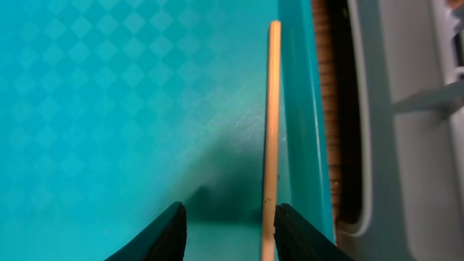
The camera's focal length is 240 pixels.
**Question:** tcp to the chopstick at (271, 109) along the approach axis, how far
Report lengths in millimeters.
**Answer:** roughly 54 mm

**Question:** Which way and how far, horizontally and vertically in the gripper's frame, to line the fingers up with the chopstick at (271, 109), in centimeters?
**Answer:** right by 2.3 cm, up by 2.6 cm

